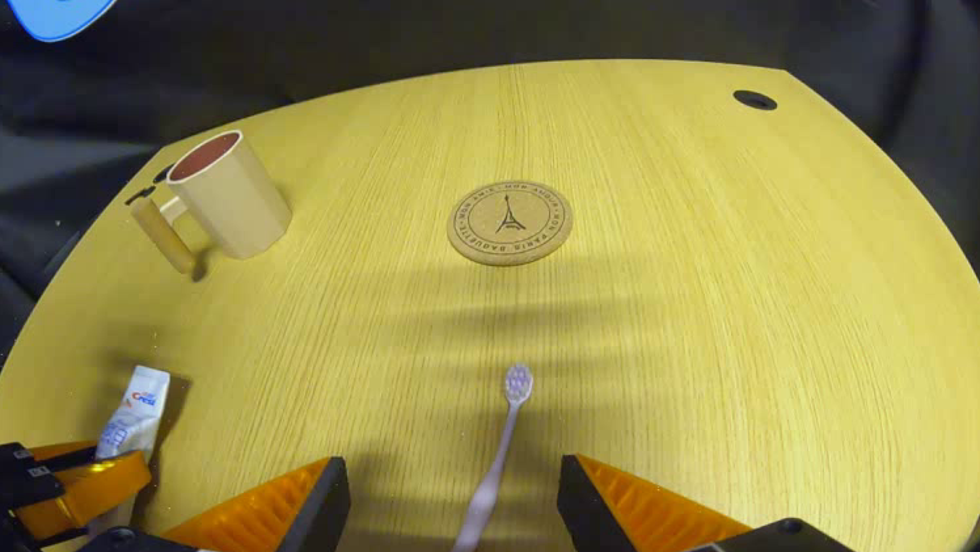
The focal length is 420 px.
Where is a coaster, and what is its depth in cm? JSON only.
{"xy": [511, 218], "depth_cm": 29.9}
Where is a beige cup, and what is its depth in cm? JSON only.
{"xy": [219, 182], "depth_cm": 29.4}
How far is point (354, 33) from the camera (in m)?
0.457
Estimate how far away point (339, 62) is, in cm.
50.8
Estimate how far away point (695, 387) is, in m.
0.186
